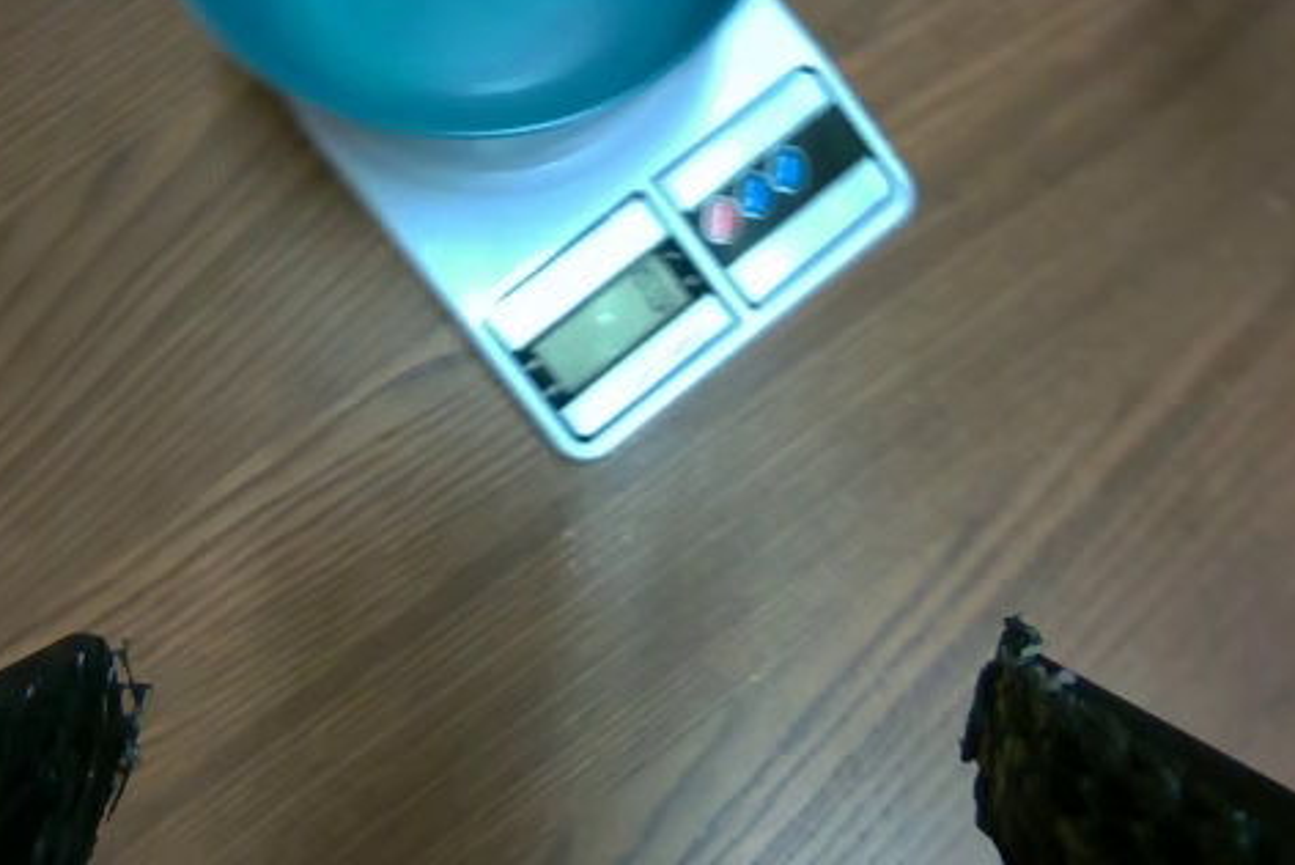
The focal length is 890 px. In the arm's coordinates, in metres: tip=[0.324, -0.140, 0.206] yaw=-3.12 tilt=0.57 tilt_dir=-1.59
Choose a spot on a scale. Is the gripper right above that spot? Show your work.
Scale: pixel (615, 237)
Going straight down, the gripper lands at: (540, 540)
Offset right in the picture ≈ 0.023 m
Offset up in the picture ≈ 0.100 m
Picture right, in the arm's axes = (cos(yaw), sin(yaw)) = (cos(-3.12), sin(-3.12)) = (-1.000, -0.022)
Picture up, in the arm's axes = (-sin(yaw), cos(yaw)) = (0.022, -1.000)
Move = offset right × picture right + offset up × picture up = 0.023 × (-1.000, -0.022) + 0.100 × (0.022, -1.000) = (-0.021, -0.101) m
Target = tip + move = (0.324, -0.140) + (-0.021, -0.101) = (0.303, -0.241) m
Distance to move = √((-0.021)² + (-0.101)²) = 0.103 m
Lined up (within 0.02 m)? 0.103 ≥ 0.02, so no
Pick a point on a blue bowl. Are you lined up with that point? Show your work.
Blue bowl: pixel (456, 4)
Going straight down, the gripper lands at: (540, 540)
Offset right in the picture ≈ -0.029 m
Offset up in the picture ≈ 0.169 m
Picture right, in the arm's axes = (cos(yaw), sin(yaw)) = (cos(-3.12), sin(-3.12)) = (-1.000, -0.022)
Picture up, in the arm's axes = (-sin(yaw), cos(yaw)) = (0.022, -1.000)
Move = offset right × picture right + offset up × picture up = -0.029 × (-1.000, -0.022) + 0.169 × (0.022, -1.000) = (0.033, -0.168) m
Target = tip + move = (0.324, -0.140) + (0.033, -0.168) = (0.357, -0.308) m
Distance to move = √(0.033² + (-0.168)²) = 0.171 m
Lined up (within 0.02 m)? 0.171 ≥ 0.02, so no
